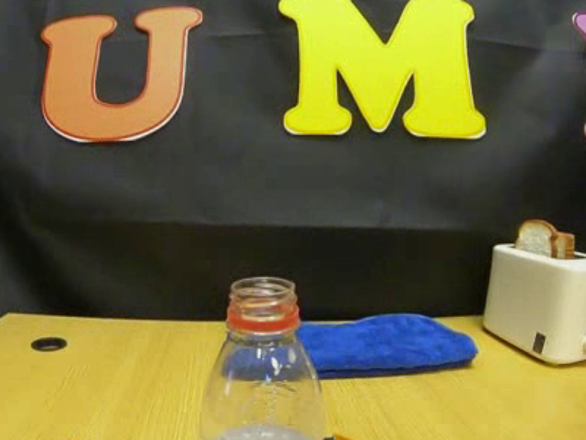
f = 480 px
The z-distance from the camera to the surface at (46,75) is 69.0 cm.
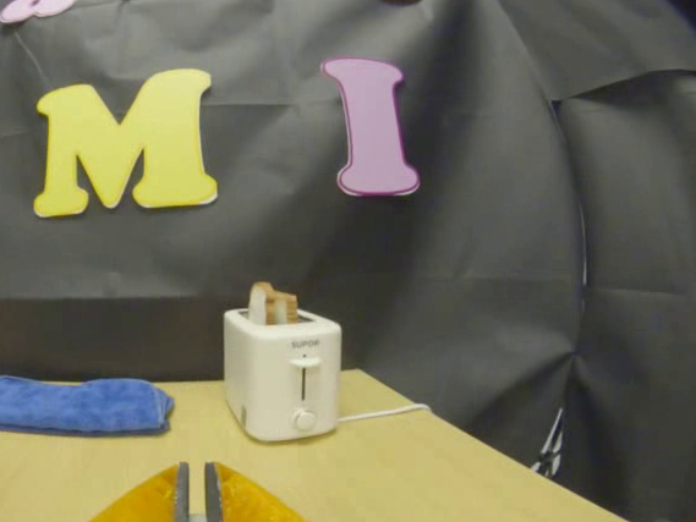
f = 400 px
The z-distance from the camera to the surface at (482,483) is 35.9 cm.
